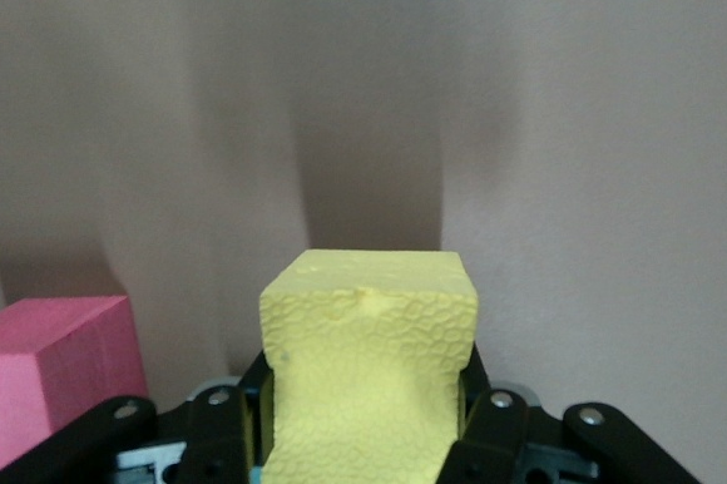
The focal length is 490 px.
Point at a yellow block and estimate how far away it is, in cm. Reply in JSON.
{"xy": [370, 330], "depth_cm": 12.9}
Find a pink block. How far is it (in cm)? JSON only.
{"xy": [69, 355], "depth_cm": 20.9}
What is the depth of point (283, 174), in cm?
23.1
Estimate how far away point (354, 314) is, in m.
0.128
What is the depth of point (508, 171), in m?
0.223
